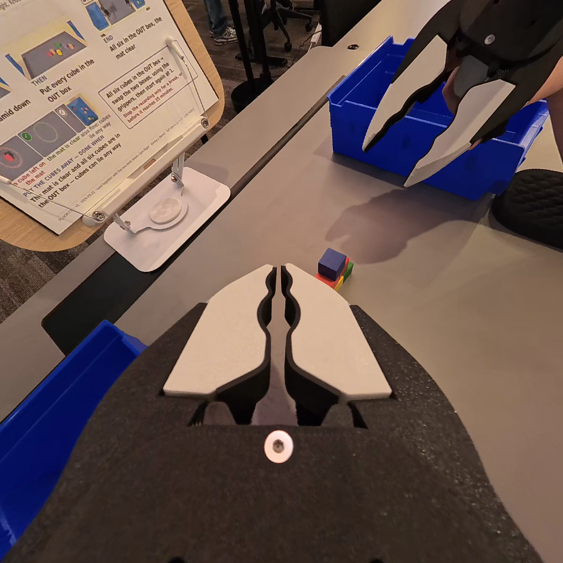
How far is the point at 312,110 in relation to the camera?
1.794 ft

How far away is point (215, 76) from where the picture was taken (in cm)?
34.5

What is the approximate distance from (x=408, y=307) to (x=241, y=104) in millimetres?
2042

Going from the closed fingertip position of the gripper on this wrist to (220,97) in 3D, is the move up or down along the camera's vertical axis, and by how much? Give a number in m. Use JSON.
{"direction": "up", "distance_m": 0.269}

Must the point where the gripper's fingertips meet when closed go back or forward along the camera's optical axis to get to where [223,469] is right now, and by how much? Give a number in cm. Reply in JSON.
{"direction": "back", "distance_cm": 9.8}

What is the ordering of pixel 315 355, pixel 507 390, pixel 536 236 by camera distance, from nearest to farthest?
1. pixel 315 355
2. pixel 507 390
3. pixel 536 236

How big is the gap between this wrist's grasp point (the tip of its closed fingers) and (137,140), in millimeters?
287

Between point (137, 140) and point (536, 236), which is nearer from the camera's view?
point (137, 140)

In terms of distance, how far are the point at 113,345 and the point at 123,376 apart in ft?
0.858

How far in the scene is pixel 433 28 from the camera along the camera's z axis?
0.638ft

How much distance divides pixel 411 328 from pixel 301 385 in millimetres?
287

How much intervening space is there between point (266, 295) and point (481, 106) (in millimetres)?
237

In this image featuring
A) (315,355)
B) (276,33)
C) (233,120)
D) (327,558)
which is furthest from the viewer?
(276,33)

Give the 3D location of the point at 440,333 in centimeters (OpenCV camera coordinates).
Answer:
(20.1, 6.5, 29.7)

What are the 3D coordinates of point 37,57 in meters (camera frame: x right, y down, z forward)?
(-0.232, -0.213, 0.225)

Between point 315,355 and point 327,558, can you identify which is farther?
point 315,355

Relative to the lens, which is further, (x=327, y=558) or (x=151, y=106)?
(x=151, y=106)

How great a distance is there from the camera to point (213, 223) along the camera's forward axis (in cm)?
43.5

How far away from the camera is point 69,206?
0.265 m

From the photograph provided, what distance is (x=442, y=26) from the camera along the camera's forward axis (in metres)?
0.192

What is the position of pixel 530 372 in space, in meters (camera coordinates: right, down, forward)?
(0.280, 0.103, 0.266)

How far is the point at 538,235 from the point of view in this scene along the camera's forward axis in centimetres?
32.6

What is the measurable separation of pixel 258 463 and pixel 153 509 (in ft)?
0.062

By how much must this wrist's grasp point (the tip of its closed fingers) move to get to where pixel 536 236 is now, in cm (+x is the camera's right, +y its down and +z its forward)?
(35.4, -5.5, 18.3)

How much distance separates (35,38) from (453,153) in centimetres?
39.7

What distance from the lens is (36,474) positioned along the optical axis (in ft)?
0.879

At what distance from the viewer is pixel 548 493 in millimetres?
222
